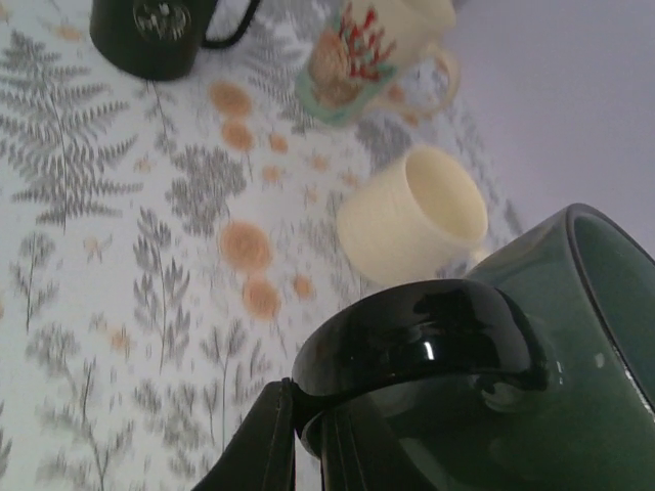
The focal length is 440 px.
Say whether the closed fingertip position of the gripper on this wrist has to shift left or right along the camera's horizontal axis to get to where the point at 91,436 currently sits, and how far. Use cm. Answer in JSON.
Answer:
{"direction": "left", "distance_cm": 11.9}

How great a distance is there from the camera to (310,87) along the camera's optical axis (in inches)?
16.52

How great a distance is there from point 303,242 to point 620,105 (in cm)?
38.3

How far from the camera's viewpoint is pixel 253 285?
1.023 ft

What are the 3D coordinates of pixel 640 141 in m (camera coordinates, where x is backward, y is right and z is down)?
(-0.465, 0.321, -0.107)

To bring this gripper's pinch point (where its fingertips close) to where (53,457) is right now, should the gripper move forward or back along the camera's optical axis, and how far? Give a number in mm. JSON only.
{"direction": "forward", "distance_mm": 111}

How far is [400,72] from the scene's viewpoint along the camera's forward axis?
1.277 feet

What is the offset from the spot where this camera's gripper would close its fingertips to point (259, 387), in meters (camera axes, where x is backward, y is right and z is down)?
(-0.185, -0.042, 0.056)

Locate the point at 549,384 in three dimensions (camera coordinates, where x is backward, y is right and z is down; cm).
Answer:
(-7.7, 3.8, 2.4)

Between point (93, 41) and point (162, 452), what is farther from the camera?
point (93, 41)

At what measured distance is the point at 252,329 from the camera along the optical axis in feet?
0.97

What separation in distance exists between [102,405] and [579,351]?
233 mm

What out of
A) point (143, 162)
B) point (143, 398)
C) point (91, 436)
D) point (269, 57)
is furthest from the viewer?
point (269, 57)

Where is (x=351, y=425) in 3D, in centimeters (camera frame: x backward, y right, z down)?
(-7.1, 0.4, 2.9)

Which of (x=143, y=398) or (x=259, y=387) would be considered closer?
(x=143, y=398)

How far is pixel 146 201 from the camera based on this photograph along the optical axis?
0.973 ft

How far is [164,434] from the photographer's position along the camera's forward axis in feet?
0.78

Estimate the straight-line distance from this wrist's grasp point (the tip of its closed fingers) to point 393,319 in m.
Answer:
0.03

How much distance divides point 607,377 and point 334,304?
0.910 ft

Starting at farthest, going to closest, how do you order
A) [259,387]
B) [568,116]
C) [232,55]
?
[568,116] → [232,55] → [259,387]

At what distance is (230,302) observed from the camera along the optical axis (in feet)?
0.97

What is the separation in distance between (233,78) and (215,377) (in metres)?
0.27

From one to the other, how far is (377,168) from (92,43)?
275 mm

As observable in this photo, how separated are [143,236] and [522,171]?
474 millimetres

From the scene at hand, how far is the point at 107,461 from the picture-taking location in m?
0.22

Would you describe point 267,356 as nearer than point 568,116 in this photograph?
Yes

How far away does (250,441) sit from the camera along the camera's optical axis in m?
0.07
